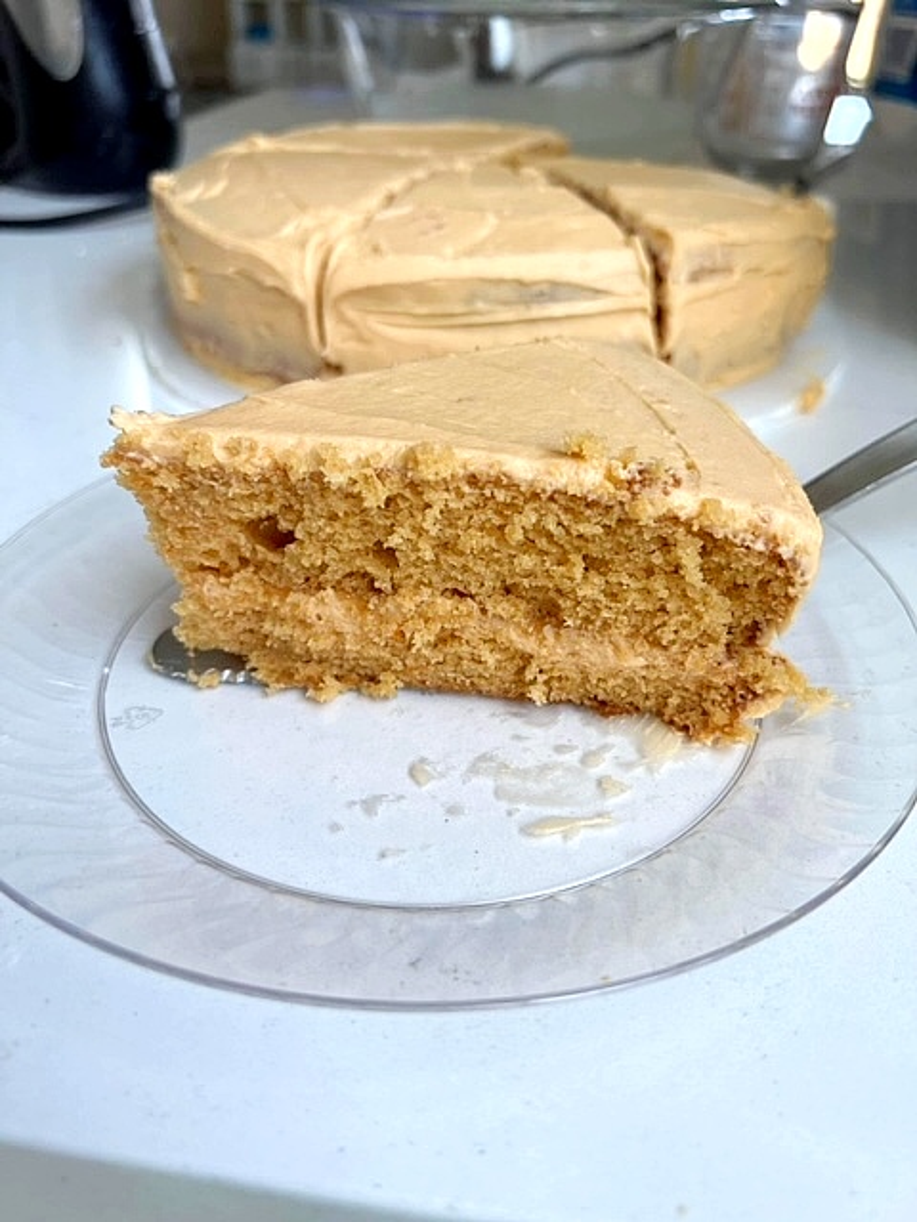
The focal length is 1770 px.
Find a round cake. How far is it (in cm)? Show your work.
Position in the image: (478, 254)
Endpoints: (163, 243), (828, 266)
Apparent span = √((828 - 163)² + (266 - 243)²) = 665 px
Physical span ≈ 17.7 cm
Depth = focal length × physical span / apparent span = 1770 × 17.7 / 665 = 47.1 cm
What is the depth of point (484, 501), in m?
0.35
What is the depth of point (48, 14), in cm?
54.7
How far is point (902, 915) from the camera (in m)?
0.31
